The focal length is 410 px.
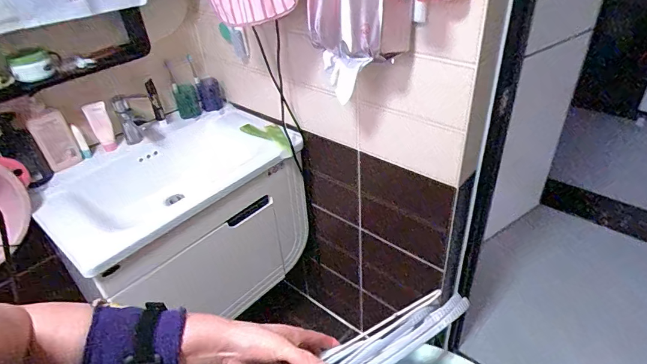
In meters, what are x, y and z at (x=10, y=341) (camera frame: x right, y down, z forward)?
(-0.308, 0.157, 0.402)

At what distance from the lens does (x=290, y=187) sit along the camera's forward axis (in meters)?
1.307

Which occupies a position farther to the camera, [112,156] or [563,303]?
[563,303]

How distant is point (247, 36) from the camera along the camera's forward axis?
1308mm

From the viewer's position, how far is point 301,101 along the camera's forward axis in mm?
1252

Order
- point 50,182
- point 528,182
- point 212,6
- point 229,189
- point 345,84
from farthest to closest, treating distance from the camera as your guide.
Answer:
point 528,182, point 50,182, point 229,189, point 212,6, point 345,84

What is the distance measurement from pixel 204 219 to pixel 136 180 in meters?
0.402

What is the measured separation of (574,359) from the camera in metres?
1.764

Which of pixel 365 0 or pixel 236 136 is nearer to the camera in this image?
pixel 365 0

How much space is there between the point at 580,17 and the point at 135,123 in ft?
5.515

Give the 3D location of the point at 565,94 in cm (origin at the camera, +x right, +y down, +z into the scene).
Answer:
(104.5, -37.9, 176.1)

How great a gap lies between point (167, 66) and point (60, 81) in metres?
0.375

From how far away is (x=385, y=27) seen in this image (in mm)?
770

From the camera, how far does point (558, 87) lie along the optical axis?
5.757 feet

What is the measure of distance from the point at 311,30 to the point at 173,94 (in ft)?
3.330

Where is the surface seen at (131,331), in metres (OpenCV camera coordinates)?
(-0.205, 0.160, 0.436)

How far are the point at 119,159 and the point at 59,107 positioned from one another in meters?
0.237

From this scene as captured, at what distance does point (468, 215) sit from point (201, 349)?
35.36 inches

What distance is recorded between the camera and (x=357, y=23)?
781mm

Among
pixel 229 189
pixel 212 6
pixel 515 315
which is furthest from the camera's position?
pixel 515 315

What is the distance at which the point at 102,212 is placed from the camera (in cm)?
124.9

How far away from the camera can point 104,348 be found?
426 millimetres
